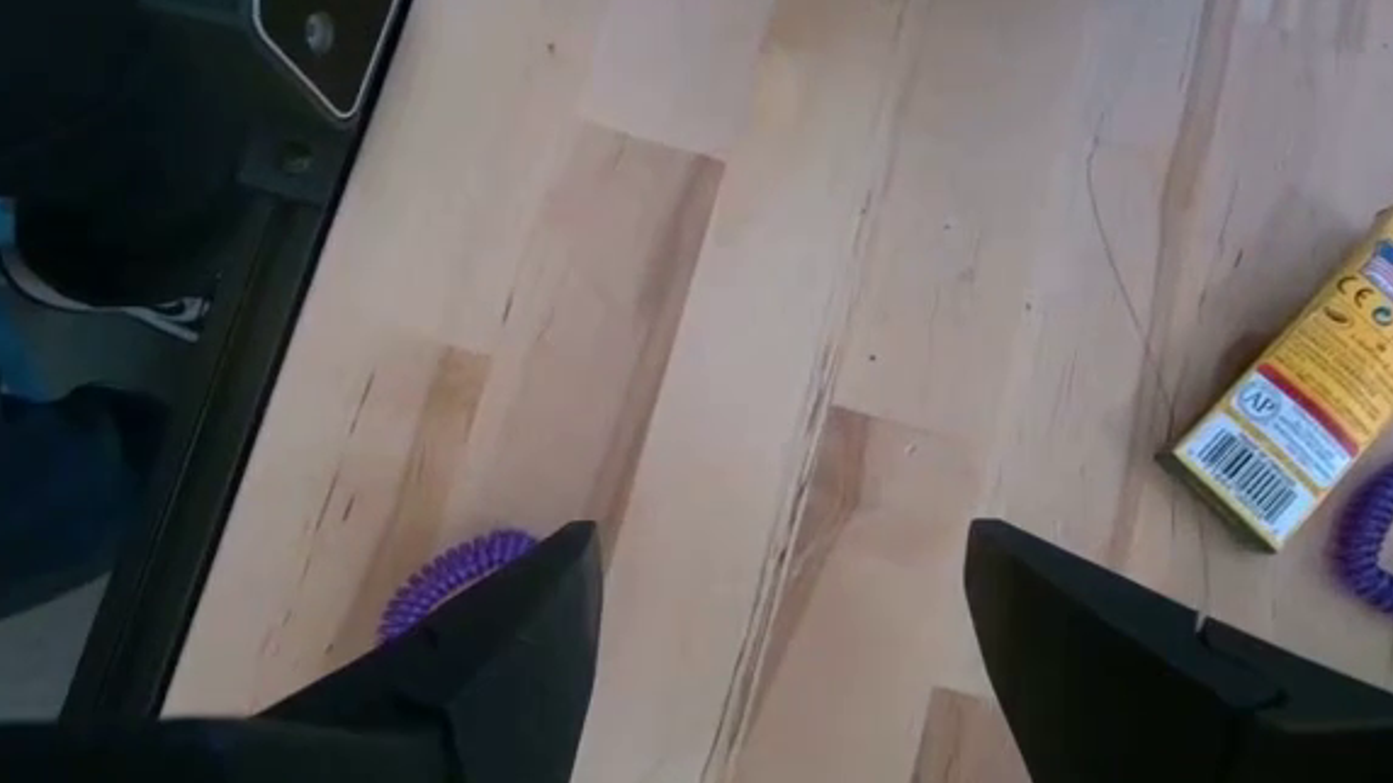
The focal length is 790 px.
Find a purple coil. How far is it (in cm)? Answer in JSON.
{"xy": [453, 567], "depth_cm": 19.0}
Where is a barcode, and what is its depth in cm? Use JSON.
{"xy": [1231, 458], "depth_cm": 20.2}
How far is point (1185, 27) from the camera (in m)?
0.229
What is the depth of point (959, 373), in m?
0.212
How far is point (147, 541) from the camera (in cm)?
19.2
